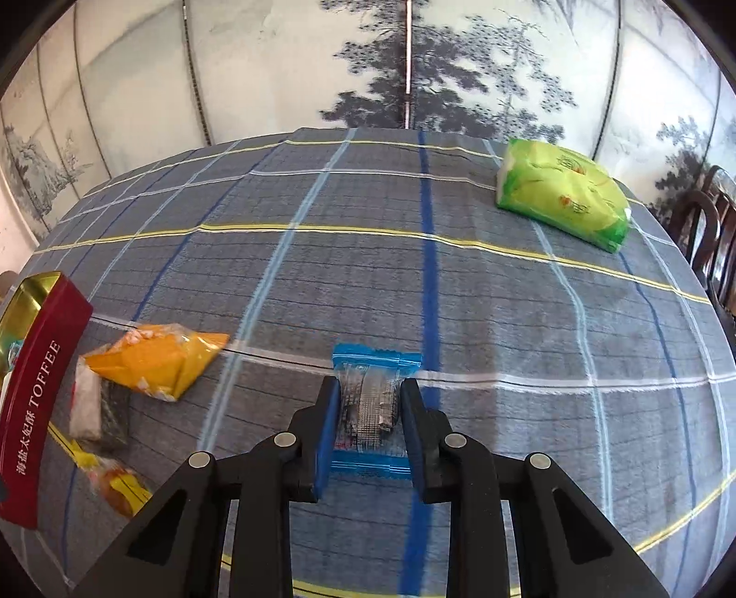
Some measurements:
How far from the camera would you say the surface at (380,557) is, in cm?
about 7.8 centimetres
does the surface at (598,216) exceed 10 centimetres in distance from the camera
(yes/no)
yes
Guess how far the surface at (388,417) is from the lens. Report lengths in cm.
about 10.6 centimetres
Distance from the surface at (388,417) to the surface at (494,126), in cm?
about 61.7 centimetres
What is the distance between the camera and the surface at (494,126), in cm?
about 48.1 centimetres
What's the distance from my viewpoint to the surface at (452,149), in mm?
about 332 millimetres
